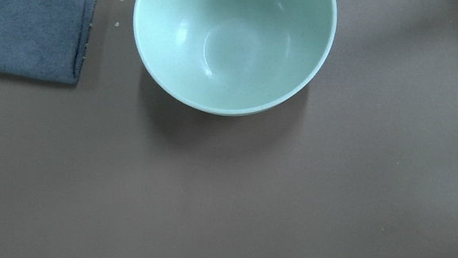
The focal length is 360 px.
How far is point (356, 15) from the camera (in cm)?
29.2
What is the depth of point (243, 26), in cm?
29.3
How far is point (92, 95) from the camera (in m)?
0.30
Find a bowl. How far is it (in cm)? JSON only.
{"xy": [232, 45], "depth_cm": 29.3}
